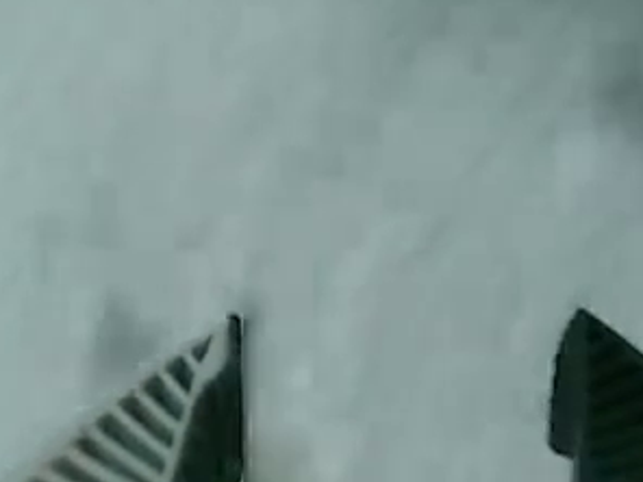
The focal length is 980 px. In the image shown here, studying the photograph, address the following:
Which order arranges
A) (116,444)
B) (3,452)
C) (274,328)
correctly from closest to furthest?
(116,444), (274,328), (3,452)

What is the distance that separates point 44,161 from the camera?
265mm

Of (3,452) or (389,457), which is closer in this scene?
(389,457)

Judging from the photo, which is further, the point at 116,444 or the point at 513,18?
the point at 513,18

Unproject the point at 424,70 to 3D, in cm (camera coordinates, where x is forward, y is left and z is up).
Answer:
(22.0, -2.3, 3.9)

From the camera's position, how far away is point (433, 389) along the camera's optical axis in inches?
9.16

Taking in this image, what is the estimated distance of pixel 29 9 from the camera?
0.26 metres

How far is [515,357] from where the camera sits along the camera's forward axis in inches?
8.79

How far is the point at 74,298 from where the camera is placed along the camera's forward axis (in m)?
0.27

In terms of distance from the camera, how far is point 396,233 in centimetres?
23.0

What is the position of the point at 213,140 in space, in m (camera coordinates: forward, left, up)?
(0.244, 0.027, 0.025)

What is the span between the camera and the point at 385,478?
242mm

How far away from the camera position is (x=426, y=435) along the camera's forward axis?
235mm

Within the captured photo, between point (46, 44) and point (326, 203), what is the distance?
8.8cm

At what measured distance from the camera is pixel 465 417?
0.757 ft

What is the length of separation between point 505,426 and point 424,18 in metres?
0.10

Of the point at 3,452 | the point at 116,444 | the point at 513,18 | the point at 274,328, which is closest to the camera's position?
the point at 116,444

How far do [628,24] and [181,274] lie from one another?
126mm

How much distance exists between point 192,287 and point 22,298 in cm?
5.4

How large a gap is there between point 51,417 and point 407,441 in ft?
0.34

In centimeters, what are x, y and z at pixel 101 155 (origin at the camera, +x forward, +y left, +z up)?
(25.8, 5.8, 2.3)
